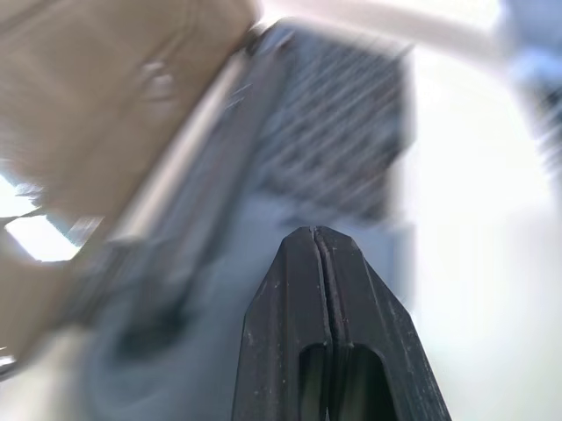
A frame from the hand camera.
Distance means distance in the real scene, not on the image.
est. distance the point at [273, 52] to the point at [341, 95] - 49 mm
the point at [341, 95] distance to camera - 185 mm
closest to lens, the point at [273, 52] or the point at [386, 147] - The point at [386, 147]
the point at [464, 374]–the point at [306, 43] distance - 186 mm
larger camera distance the point at [269, 47] or the point at [464, 374] - The point at [269, 47]
the point at [314, 165] camera distance - 144 mm
